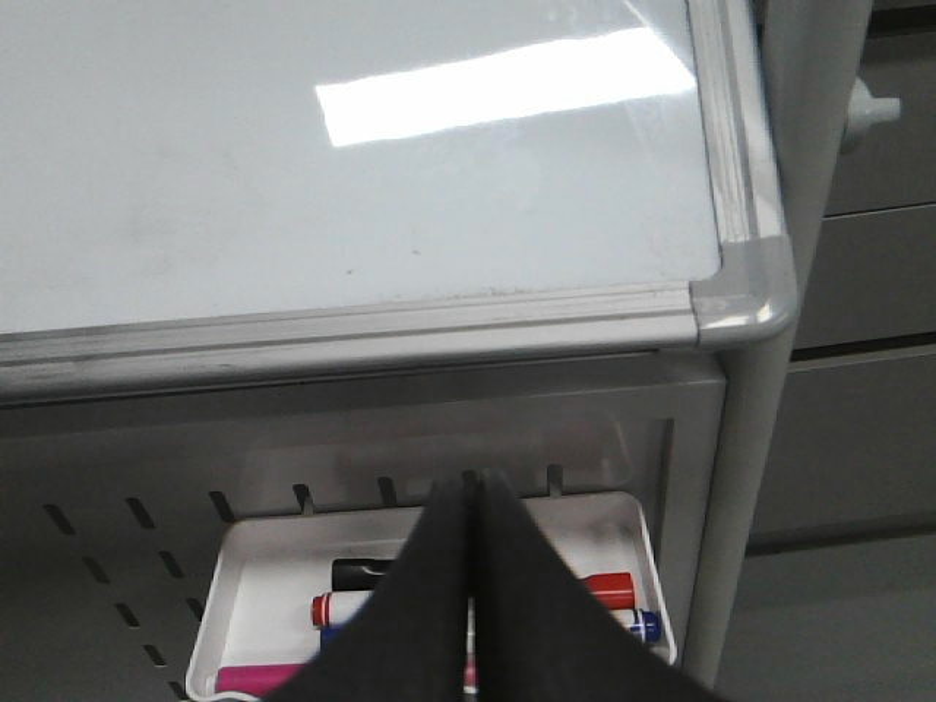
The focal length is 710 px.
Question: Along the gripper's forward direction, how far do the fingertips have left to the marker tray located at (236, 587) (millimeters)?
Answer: approx. 186mm

